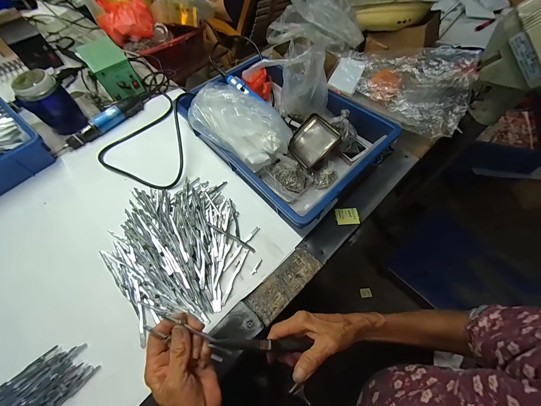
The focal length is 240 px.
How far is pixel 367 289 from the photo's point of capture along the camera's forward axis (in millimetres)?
1057

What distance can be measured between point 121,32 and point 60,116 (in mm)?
395

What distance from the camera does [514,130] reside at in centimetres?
102.4

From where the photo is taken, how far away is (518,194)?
40.50 inches

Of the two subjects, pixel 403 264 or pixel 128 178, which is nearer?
pixel 128 178

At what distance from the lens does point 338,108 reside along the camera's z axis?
54.3cm

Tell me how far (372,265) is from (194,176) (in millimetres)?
918

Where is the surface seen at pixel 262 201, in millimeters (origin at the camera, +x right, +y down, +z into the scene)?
(-18, -2, 497)

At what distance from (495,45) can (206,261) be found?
67.0cm

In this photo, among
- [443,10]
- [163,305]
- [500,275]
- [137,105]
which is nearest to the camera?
[163,305]

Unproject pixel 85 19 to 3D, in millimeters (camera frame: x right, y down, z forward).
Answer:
(-789, -779, 1011)

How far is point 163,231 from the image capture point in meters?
0.447

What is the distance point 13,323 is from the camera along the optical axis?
378mm

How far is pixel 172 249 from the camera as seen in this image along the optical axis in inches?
16.78

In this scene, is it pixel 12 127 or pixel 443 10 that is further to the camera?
pixel 443 10

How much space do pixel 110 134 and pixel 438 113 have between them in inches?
31.43

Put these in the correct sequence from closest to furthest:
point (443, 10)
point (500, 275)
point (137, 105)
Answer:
1. point (137, 105)
2. point (500, 275)
3. point (443, 10)

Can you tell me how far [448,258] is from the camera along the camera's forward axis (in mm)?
950

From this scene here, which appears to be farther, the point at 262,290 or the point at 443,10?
the point at 443,10

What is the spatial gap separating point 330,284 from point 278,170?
0.769m

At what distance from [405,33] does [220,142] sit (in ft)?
1.971

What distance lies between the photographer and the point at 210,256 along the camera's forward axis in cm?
43.0

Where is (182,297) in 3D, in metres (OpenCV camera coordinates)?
(-0.147, 0.158, 0.396)
